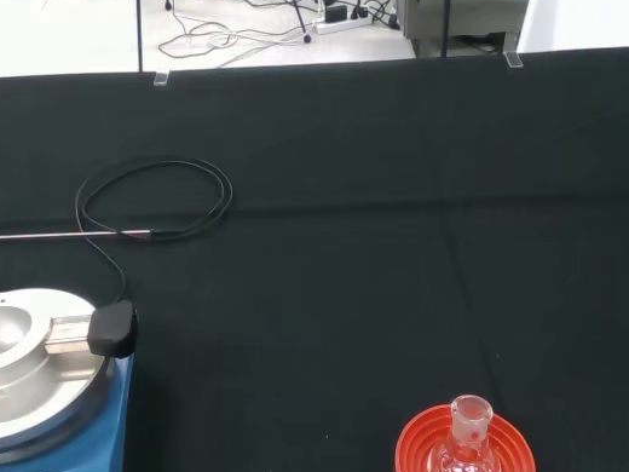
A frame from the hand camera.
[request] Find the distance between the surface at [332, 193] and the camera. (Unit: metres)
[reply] 0.822 metres.
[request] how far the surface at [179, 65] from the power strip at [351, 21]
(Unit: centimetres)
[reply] 66.9 centimetres.
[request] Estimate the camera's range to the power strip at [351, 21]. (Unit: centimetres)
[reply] 272.7 centimetres.
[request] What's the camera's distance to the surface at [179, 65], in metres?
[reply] 2.495 metres.
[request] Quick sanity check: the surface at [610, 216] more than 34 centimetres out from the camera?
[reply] Yes.
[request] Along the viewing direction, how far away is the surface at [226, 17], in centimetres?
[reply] 276.6 centimetres.
